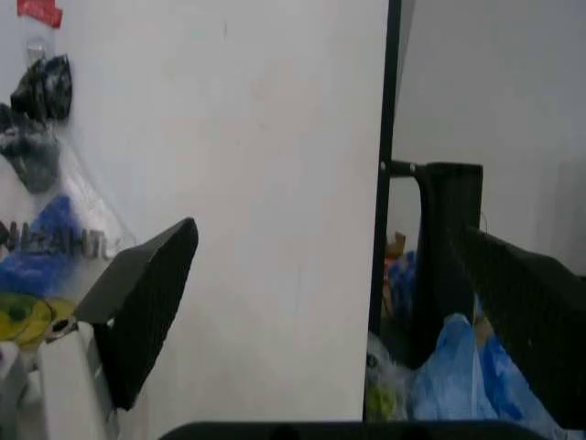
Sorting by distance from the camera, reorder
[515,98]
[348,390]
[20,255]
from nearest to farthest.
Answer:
[20,255]
[348,390]
[515,98]

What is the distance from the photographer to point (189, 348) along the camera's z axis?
0.458m

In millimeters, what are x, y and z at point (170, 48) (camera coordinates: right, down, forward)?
(-171, -191, 425)

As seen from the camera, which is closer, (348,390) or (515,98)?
(348,390)

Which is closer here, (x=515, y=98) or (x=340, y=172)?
(x=340, y=172)

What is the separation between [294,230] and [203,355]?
0.203 metres

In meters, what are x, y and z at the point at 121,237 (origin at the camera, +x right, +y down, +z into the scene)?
(-0.245, 0.016, 0.430)

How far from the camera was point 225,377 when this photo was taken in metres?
0.466

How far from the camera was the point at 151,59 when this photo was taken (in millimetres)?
424

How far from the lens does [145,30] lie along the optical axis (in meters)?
0.420

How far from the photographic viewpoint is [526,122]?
1823 millimetres

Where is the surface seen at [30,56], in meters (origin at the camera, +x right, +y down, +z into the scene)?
(-0.360, -0.175, 0.408)

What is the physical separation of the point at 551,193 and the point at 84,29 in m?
2.436

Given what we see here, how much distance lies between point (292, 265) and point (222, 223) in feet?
0.387

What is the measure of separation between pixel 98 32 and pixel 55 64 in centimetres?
6.8

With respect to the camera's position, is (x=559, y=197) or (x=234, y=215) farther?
(x=559, y=197)

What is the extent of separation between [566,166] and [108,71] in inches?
97.20

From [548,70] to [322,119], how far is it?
2.076m

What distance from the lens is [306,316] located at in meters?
0.472

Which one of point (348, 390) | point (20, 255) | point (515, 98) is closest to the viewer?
point (20, 255)

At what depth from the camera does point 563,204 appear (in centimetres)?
183.7

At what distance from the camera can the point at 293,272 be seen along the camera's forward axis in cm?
46.5

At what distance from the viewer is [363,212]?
47.0 centimetres
